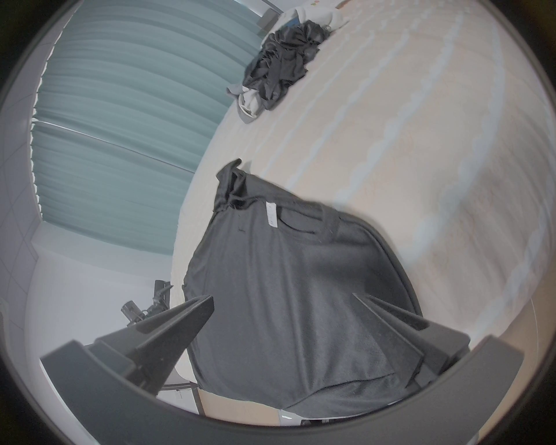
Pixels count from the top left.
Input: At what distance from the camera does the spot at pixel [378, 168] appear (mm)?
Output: 115 mm
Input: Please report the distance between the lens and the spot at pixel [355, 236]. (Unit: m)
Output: 0.117 m
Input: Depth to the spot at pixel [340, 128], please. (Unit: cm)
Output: 15.5 cm
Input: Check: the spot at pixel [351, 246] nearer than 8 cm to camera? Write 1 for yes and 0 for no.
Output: 0
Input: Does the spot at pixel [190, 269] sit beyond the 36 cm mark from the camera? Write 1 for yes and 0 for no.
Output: 1
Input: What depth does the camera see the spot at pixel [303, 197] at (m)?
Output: 0.175 m
